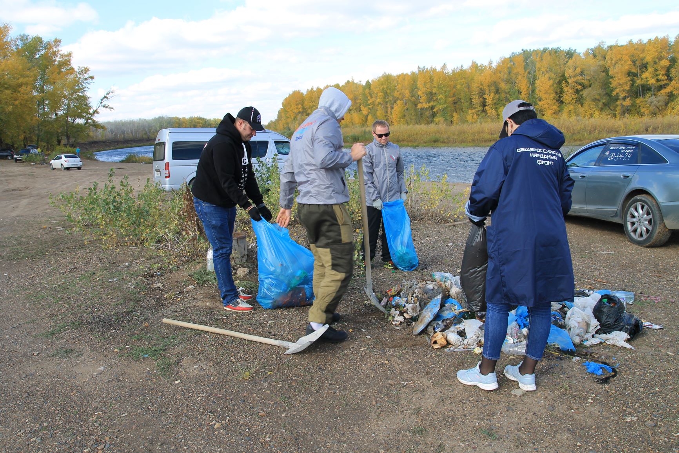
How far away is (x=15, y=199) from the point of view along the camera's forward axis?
14.9 metres

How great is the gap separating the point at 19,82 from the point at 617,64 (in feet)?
190

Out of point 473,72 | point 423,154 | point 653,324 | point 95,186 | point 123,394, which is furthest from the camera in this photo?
point 473,72

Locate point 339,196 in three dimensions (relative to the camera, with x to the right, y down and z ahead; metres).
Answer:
(0.00, -0.22, 3.35)

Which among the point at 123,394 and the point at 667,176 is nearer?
the point at 123,394

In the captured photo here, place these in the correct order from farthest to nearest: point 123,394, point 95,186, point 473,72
1. point 473,72
2. point 95,186
3. point 123,394

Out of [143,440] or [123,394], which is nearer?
[143,440]

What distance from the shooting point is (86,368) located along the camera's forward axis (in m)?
3.26

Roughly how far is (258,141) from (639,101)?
4855cm

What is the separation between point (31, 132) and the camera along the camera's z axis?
4622 centimetres

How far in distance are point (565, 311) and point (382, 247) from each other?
7.77 ft

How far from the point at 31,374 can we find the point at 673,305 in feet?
17.3

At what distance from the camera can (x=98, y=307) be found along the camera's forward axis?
4391mm

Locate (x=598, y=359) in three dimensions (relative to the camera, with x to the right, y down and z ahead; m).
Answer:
(1.80, 0.92, 3.18)

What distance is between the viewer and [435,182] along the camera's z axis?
8992mm

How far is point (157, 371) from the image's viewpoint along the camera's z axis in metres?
3.20

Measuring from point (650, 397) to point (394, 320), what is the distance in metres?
1.84

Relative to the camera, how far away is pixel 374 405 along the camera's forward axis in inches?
109

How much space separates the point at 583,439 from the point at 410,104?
70768mm

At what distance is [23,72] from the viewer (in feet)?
134

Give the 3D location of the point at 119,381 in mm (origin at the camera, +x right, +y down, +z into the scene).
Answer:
(-1473, 1039, 3072)

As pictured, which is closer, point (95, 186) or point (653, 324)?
point (653, 324)

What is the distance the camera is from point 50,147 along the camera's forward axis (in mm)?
46500
